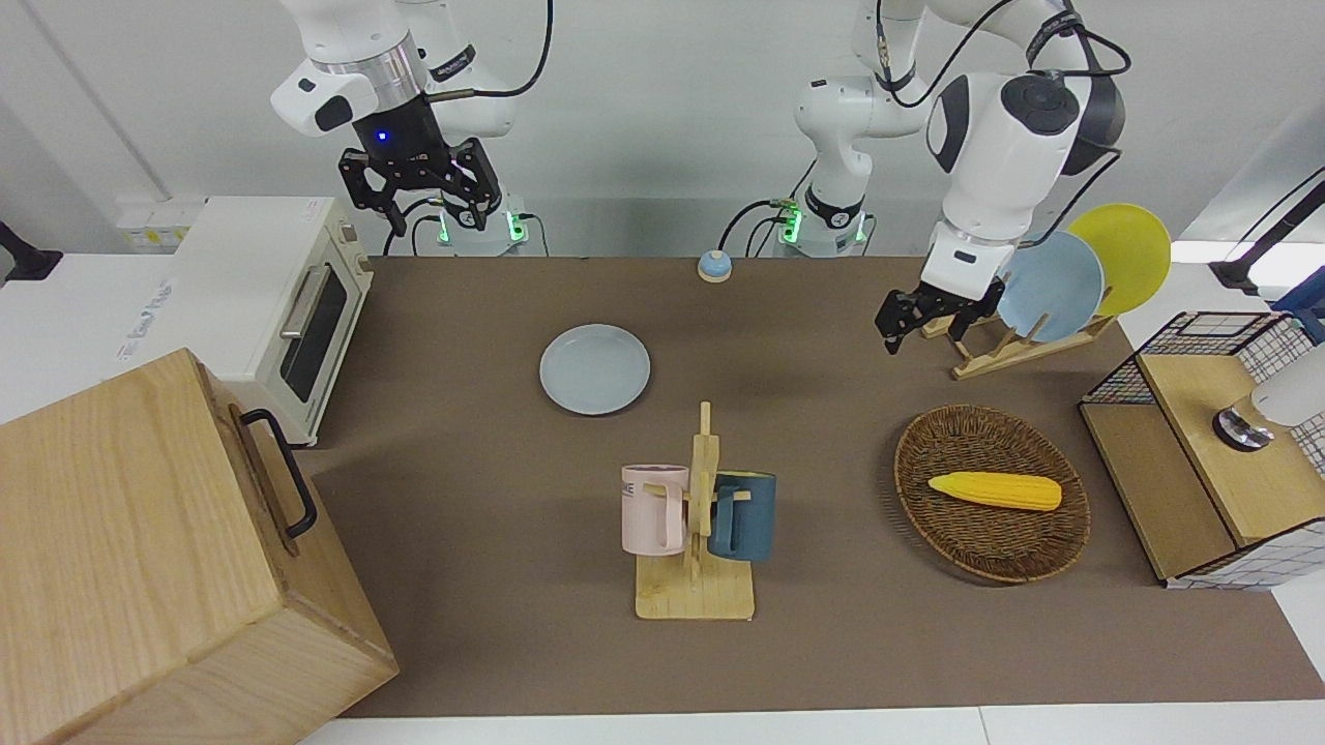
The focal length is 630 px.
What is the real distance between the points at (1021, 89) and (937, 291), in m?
0.227
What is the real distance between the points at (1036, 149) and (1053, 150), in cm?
1.6
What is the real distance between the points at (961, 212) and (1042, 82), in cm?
13.0
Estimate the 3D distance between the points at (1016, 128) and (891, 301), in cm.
24.0
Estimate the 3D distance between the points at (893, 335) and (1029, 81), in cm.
31.5
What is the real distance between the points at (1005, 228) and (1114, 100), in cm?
16.0
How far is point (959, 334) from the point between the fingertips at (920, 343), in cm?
4.8
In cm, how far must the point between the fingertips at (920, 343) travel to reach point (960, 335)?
4.9
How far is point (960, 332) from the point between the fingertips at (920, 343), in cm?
4.9
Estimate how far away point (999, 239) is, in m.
0.643
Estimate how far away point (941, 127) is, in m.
0.662
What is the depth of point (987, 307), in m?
0.791
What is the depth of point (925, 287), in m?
0.740
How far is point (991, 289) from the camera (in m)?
0.770
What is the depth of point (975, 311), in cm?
80.5
